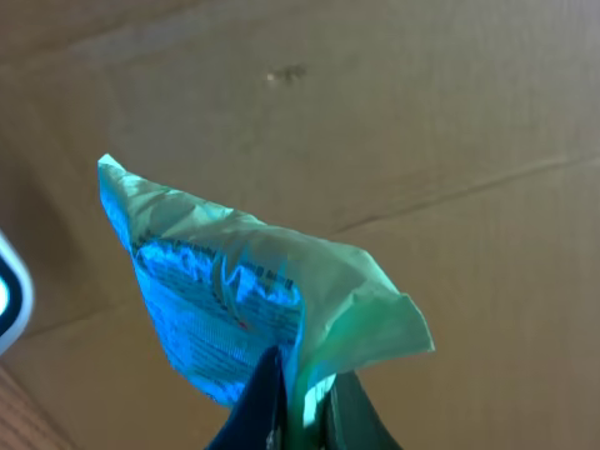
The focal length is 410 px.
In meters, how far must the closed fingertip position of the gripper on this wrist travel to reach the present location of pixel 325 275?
0.025

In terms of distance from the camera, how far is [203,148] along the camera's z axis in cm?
22.6

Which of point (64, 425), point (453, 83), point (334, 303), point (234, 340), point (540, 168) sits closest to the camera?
point (334, 303)

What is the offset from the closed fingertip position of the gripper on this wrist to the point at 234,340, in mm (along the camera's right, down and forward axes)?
(-18, -4, 11)

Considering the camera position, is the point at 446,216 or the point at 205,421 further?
the point at 205,421

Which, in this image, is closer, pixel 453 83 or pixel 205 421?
pixel 453 83

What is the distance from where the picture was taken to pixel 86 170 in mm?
226

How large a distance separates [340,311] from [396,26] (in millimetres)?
179

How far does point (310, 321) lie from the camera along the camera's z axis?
0.081m

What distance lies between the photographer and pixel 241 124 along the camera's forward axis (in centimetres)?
22.2

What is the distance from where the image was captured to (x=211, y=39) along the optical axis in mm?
203

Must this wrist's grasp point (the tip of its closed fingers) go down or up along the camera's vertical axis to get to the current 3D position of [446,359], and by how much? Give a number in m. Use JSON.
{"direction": "down", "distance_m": 0.067}

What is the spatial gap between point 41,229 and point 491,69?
0.271 metres

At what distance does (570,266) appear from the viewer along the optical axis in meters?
0.278

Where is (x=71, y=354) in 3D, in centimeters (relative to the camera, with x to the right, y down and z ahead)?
(-15.5, 8.8, 27.6)

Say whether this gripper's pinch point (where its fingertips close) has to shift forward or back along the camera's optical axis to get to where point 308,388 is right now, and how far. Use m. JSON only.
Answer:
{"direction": "back", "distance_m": 0.021}

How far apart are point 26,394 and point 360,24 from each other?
305 mm

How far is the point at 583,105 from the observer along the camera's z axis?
23.1cm

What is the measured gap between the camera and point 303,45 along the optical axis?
0.208 m

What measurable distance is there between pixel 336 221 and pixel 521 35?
0.468 feet

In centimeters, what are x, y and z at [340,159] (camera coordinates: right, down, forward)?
(2.4, -3.8, 23.4)

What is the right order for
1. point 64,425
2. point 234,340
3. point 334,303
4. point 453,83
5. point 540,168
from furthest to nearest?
1. point 64,425
2. point 540,168
3. point 453,83
4. point 234,340
5. point 334,303

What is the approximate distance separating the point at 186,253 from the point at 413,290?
203 mm

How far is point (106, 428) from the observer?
0.305 metres

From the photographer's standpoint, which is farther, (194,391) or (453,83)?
(194,391)

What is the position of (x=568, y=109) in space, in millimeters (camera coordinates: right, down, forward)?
(156, -67, 231)
